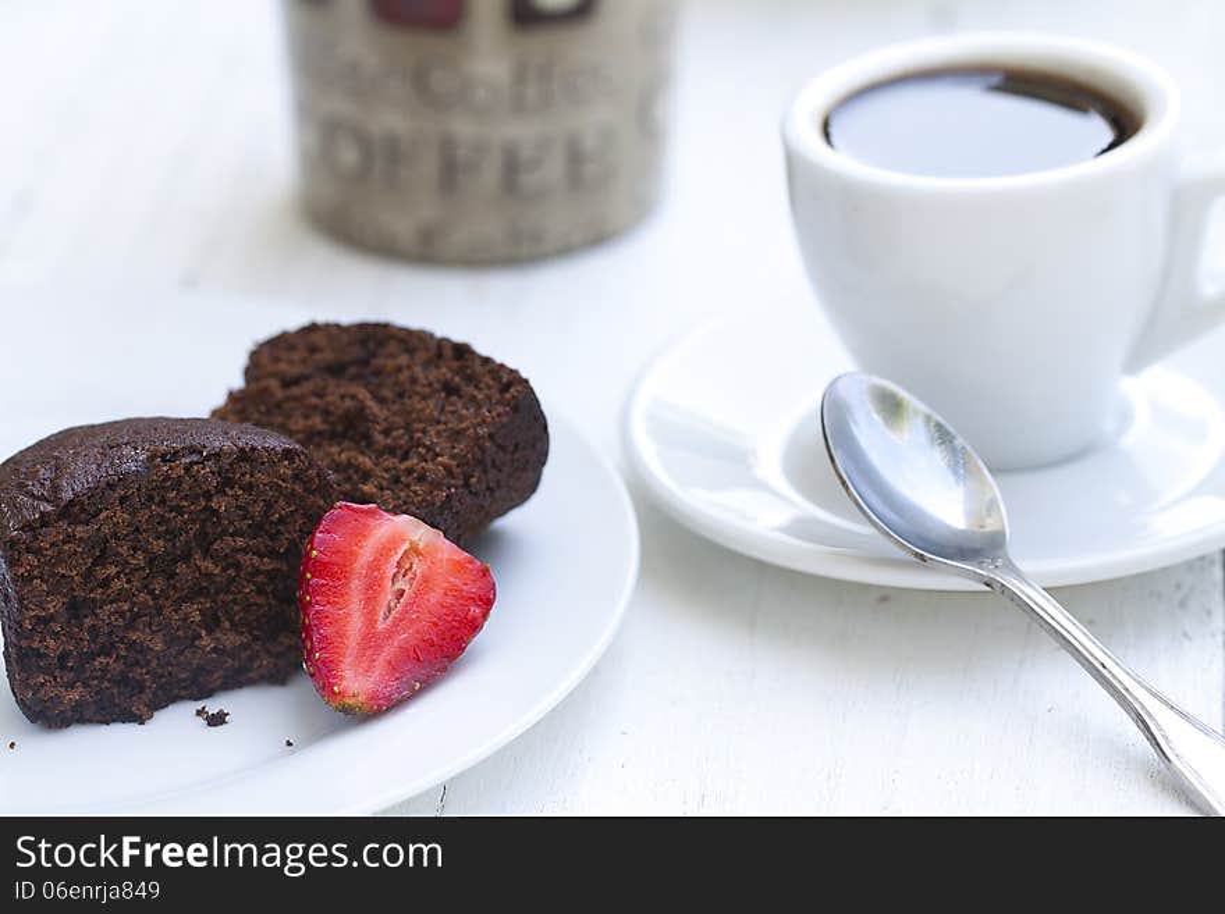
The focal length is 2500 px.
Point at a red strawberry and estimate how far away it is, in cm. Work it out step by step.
Position in the image: (384, 605)
Edge pixels: (348, 711), (415, 519)
Size in the image = √((415 - 348)² + (711 - 519)²) = 203 px
Physical size ≈ 3.3 cm
Depth = focal length · physical size / size in the image = 2500 · 3.3 / 203 = 40.6 cm
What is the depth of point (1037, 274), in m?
0.44
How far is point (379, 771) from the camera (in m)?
0.38
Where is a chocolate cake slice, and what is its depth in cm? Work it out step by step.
Position in the image: (402, 419)
Edge pixels: (247, 366), (542, 469)
Size in the image = √((542 - 247)² + (469 - 366)²) = 312 px
Physical size ≈ 5.5 cm
Depth = focal length · physical size / size in the image = 2500 · 5.5 / 312 = 44.1 cm
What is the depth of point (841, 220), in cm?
44.4
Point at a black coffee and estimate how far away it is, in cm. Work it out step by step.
Position in the image: (976, 123)
Edge pixels: (826, 125), (1135, 123)
Size in the image = √((1135 - 826)² + (125 - 123)²) = 309 px
Physical size ≈ 5.7 cm
Depth = focal length · physical size / size in the image = 2500 · 5.7 / 309 = 46.1 cm
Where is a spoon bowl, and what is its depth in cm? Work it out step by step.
Position in the image: (912, 473)
Edge pixels: (830, 384), (993, 559)
Size in the image = √((993 - 830)² + (559 - 384)²) = 239 px
Physical size ≈ 4.2 cm
Depth = focal length · physical size / size in the image = 2500 · 4.2 / 239 = 43.9 cm
